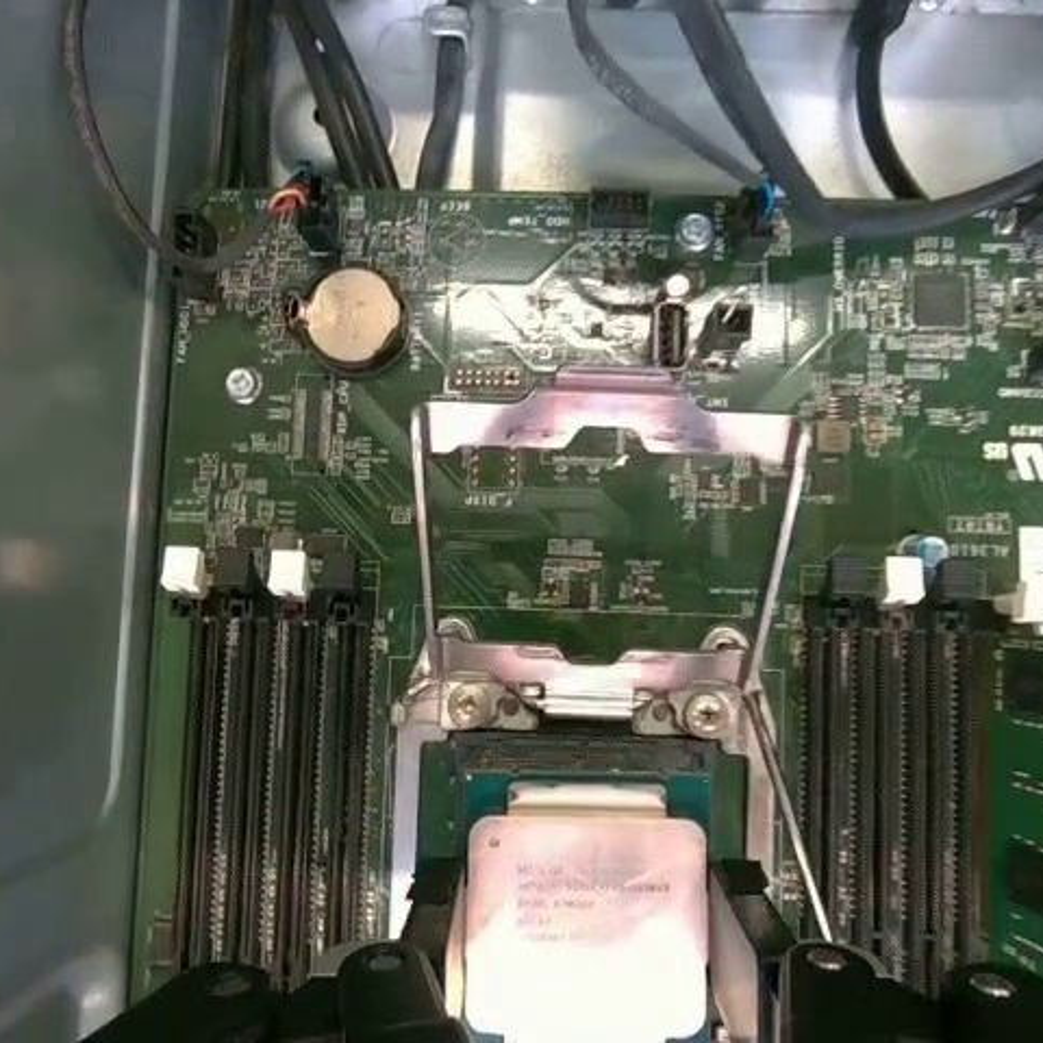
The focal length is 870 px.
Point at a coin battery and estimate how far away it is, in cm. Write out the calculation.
Position in the image: (346, 320)
Edges: (321, 274), (380, 368)
Apparent size = sqrt((380 - 321)**2 + (368 - 274)**2) = 111 px
Actual size ~ 2.3 cm
Distance from the camera = focal length * actual size / apparent size = 870 * 2.3 / 111 = 18.0 cm
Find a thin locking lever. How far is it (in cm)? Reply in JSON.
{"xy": [800, 859], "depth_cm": 16.9}
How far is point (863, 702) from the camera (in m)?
0.170
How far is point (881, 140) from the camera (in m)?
0.187
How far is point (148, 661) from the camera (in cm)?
17.7
